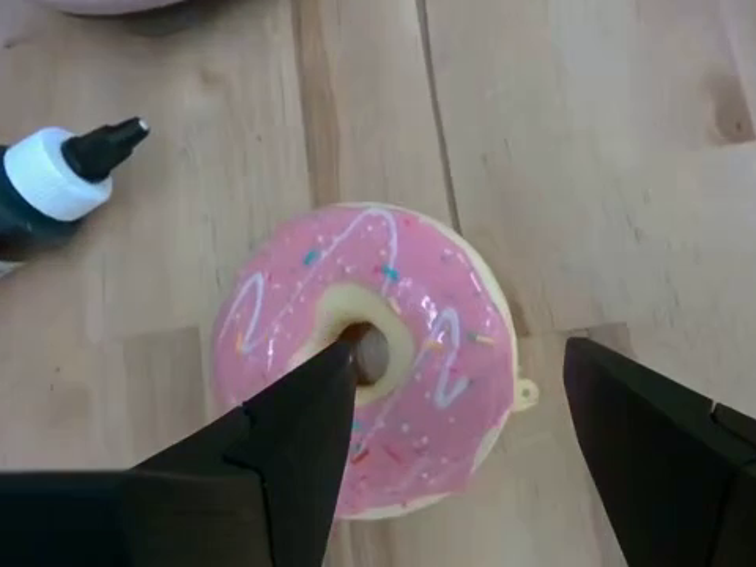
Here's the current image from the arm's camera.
1. With y growing downward, would a filter keeping objects whose y is greater than the y of the dark bottle seen at (8, 213) keep the pink donut?
Yes.
2. If detections are sorted by top-left-origin y in ascending order, which comes first, the pink donut or the dark bottle seen at (8, 213)?
The dark bottle.
3. Measuring horizontal pixel position from the image's left edge, is the dark bottle seen at (8, 213) nearer to that edge than the pink donut?
Yes.
4. Panning which way, left or right, would be sensible if you want the dark bottle seen at (8, 213) centred in the shot?
Left.
